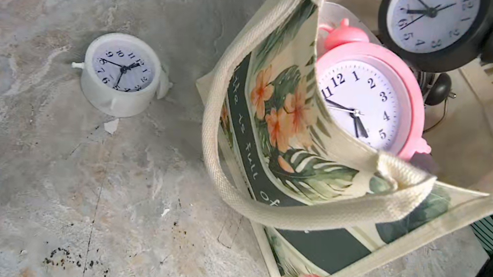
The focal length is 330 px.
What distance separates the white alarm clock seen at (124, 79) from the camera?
38.3 cm

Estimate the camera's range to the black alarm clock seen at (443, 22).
27.6 cm

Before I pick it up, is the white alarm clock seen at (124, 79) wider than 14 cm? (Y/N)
N

